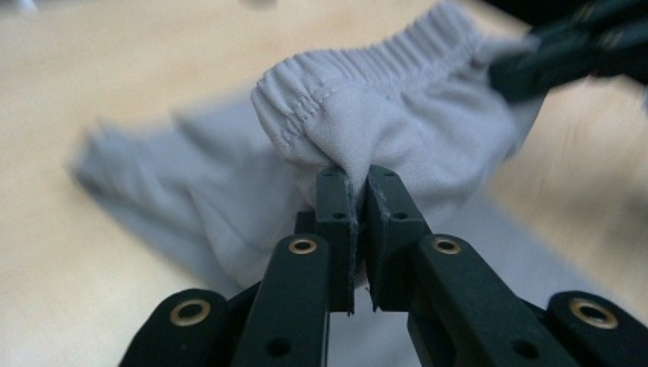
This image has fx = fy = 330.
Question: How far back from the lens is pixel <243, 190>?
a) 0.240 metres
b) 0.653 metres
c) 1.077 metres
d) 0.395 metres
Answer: a

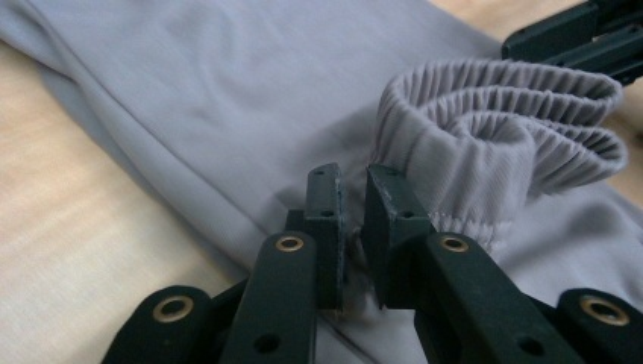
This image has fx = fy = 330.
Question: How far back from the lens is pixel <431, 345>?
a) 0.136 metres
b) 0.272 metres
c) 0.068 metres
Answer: c

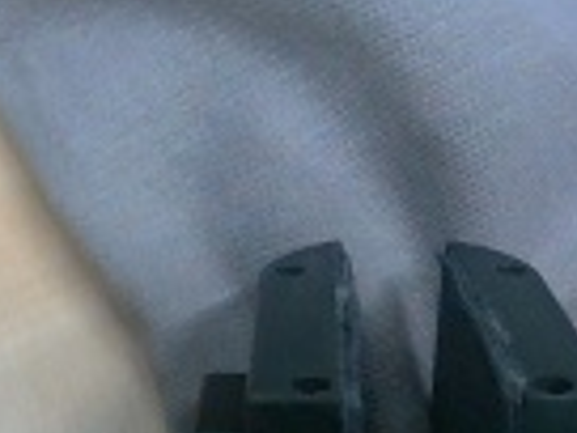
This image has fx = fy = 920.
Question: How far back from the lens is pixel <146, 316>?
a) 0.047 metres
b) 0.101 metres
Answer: b

